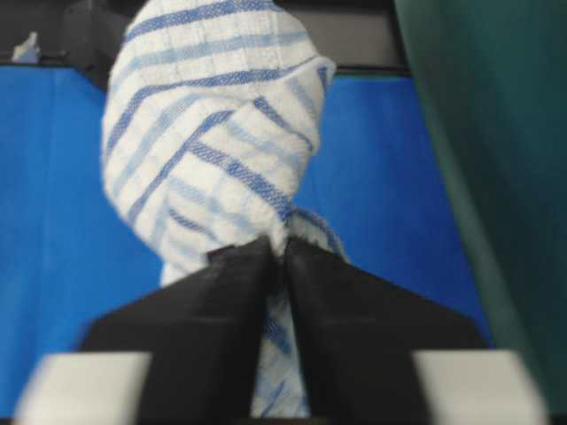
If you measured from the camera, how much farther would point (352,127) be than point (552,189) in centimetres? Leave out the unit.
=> 13.7
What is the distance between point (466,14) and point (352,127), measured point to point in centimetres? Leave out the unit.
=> 15.8
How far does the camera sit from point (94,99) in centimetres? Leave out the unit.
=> 59.1
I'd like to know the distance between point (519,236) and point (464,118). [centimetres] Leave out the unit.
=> 13.7
